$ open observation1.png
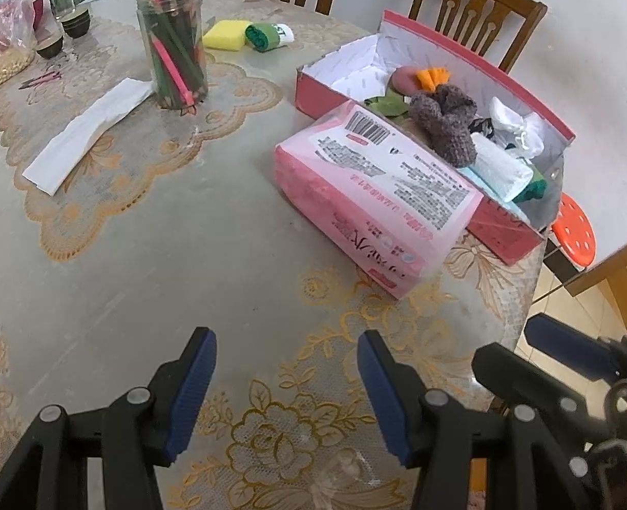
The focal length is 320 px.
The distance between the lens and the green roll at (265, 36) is three hundred forty-one millimetres.
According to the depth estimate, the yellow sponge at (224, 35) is three hundred forty-one millimetres from the camera.
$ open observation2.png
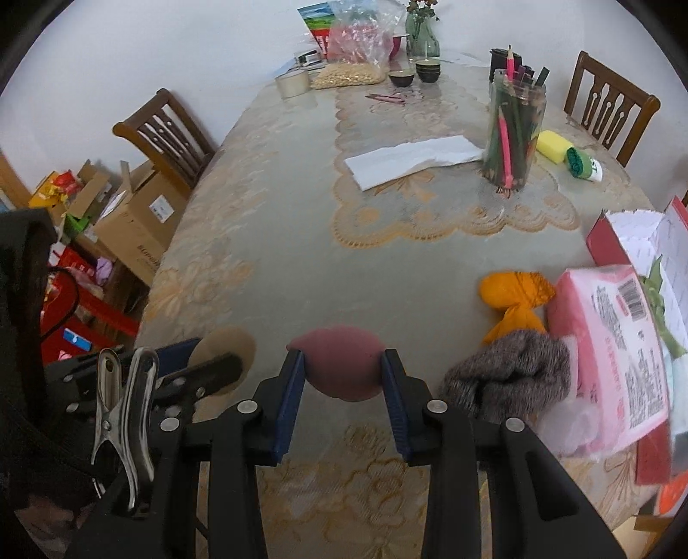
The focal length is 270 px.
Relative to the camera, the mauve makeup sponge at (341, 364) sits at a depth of one hundred sixteen millimetres.
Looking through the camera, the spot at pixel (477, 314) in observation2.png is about one hundred ninety-four millimetres away.
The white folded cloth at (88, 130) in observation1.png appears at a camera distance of two hundred forty-five millimetres.
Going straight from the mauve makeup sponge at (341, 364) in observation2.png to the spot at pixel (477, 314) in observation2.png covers one hundred thirty-four millimetres.
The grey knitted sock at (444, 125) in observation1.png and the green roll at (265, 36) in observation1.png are two hundred seventy-eight millimetres apart.
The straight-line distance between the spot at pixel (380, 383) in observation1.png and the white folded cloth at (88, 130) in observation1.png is three hundred forty-one millimetres.
